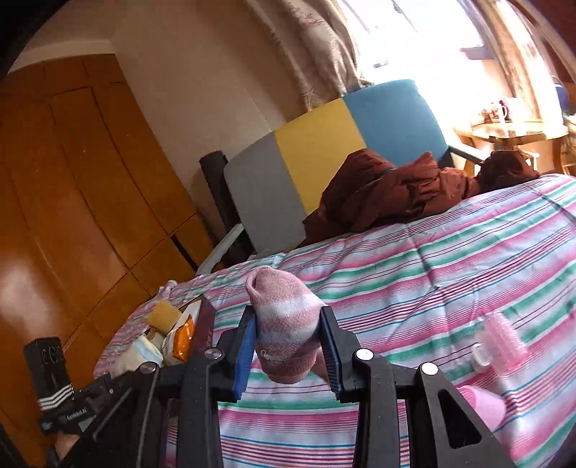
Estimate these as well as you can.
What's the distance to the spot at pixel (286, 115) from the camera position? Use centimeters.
about 109.6 cm
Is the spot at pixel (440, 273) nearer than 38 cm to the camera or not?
yep
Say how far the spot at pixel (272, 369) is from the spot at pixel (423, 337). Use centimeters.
about 18.2 cm
